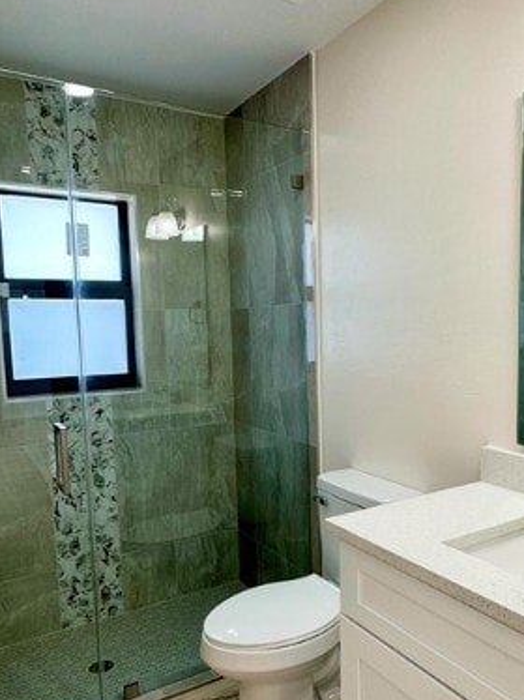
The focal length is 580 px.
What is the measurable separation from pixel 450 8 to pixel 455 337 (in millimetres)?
924

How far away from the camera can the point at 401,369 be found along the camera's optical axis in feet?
6.11

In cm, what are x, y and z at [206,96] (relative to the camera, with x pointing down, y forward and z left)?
(-111, 269, 23)

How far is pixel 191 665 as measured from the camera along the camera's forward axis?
2239 millimetres

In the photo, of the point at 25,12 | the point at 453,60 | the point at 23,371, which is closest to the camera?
the point at 453,60

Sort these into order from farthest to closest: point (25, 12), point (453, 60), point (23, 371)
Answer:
1. point (23, 371)
2. point (25, 12)
3. point (453, 60)

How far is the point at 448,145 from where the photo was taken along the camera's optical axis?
168cm

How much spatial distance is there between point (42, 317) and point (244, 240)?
942mm

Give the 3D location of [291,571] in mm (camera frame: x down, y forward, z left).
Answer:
(970, 2449, -135)

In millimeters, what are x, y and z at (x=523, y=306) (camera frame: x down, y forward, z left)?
(-110, 1461, -684)

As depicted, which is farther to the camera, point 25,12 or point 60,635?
point 60,635

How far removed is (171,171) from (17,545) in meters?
1.77

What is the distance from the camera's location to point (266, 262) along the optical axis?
261cm

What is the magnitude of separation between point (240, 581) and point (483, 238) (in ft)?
6.90

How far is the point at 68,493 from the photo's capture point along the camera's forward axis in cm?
257

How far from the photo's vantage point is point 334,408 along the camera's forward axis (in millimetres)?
2239

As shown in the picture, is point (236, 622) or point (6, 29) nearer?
point (236, 622)

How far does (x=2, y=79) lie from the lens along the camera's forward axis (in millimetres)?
2386

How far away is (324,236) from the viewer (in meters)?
2.24

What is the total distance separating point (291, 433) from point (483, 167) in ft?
4.46

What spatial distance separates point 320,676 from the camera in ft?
5.72

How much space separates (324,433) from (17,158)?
1643 millimetres

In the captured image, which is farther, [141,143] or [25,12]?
[141,143]
